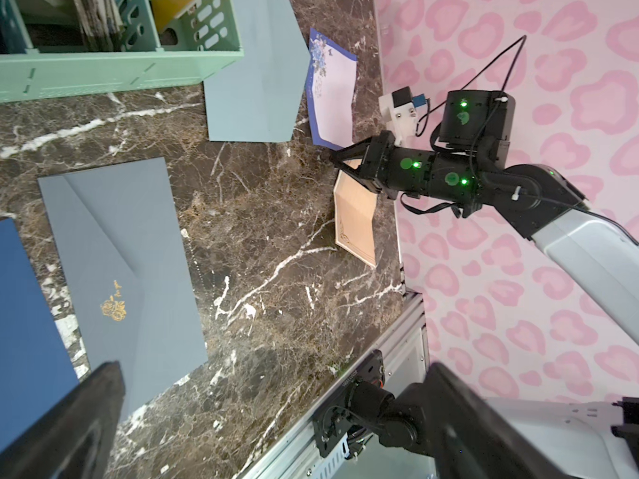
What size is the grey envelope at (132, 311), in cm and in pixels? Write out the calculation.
Actual size: about 22.0 cm
Edge pixels: (100, 167), (152, 398)
Size in pixels = sqrt((152 - 100)^2 + (398 - 167)^2) = 237 px
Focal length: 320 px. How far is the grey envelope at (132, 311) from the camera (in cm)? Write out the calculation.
Distance = focal length * actual size / size in pixels = 320 * 22.0 / 237 = 29.7 cm
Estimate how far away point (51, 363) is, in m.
0.263
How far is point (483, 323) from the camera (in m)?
0.682
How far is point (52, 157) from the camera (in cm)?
26.6
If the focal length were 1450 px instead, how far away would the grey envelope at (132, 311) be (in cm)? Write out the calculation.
Distance = focal length * actual size / size in pixels = 1450 * 22.0 / 237 = 134.6 cm
